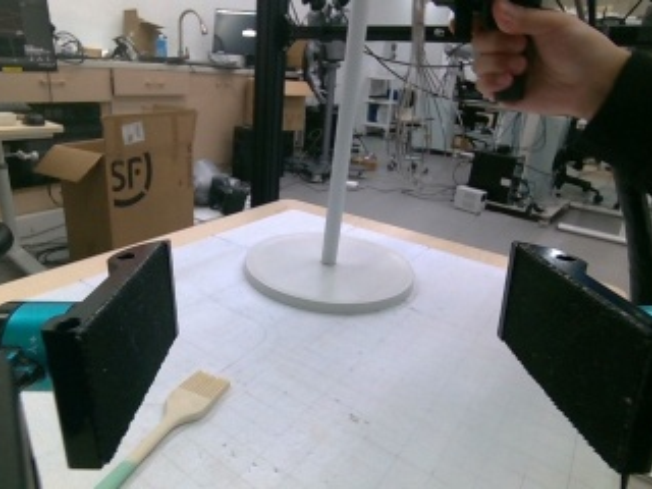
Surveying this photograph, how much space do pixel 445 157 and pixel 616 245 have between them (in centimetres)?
227.6

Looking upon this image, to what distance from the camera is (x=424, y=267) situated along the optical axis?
0.598 metres

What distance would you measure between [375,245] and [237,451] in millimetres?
382

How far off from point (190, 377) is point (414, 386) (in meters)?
0.181

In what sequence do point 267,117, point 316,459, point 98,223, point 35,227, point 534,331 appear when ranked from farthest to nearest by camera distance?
point 35,227 > point 98,223 > point 267,117 > point 316,459 > point 534,331

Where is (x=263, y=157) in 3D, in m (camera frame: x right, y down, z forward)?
(-0.222, -0.306, 1.550)

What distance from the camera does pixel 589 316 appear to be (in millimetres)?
78

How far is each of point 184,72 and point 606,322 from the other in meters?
3.357

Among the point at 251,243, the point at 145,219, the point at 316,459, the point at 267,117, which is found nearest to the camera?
the point at 316,459

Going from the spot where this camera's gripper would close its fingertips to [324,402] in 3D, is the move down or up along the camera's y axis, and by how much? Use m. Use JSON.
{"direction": "down", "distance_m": 0.114}

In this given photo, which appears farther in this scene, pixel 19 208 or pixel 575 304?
pixel 19 208

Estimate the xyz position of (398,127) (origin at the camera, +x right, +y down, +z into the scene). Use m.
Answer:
(0.697, -1.147, 4.380)

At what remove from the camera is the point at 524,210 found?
9.895ft

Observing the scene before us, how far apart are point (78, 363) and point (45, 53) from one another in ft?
6.794

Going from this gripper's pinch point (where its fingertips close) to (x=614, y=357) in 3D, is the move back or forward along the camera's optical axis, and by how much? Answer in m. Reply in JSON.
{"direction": "back", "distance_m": 0.041}

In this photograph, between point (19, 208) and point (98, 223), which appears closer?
point (98, 223)

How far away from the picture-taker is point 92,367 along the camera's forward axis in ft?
0.200

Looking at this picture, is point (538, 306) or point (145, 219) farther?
point (145, 219)

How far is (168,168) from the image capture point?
6.287ft

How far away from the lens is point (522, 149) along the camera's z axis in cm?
313.0

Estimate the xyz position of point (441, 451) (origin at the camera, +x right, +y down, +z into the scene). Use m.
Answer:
(0.078, 0.141, 0.307)

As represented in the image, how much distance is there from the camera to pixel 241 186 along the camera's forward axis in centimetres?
267.3

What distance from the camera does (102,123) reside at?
1.593m

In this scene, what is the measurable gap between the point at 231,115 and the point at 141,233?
1.882 meters

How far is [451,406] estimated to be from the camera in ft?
1.147

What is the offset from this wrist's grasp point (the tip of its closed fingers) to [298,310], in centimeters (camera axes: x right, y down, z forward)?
(-3.1, 6.2, 34.7)

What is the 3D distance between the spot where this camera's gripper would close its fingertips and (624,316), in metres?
0.062
